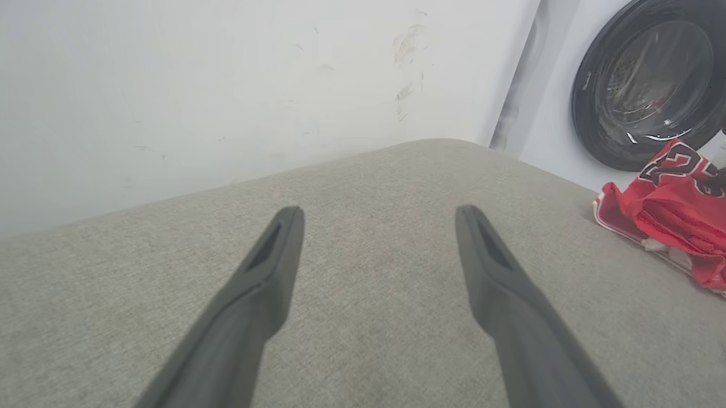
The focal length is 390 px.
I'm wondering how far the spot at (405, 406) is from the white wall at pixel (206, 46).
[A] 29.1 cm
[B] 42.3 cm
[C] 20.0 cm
B
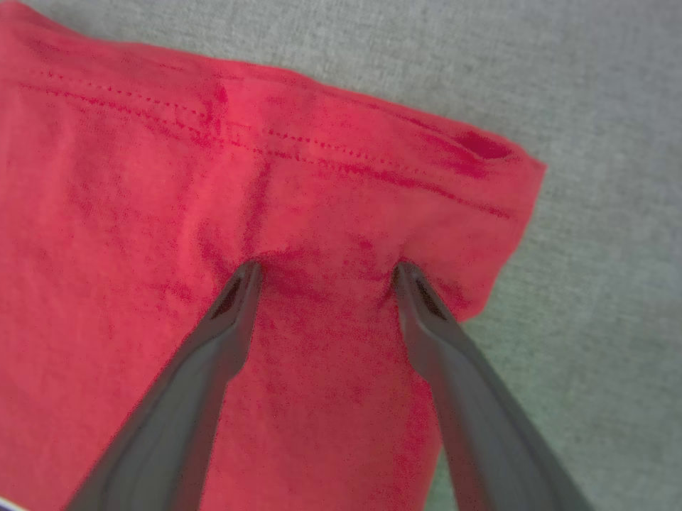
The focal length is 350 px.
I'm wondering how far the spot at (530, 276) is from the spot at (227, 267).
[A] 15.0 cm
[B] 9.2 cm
B
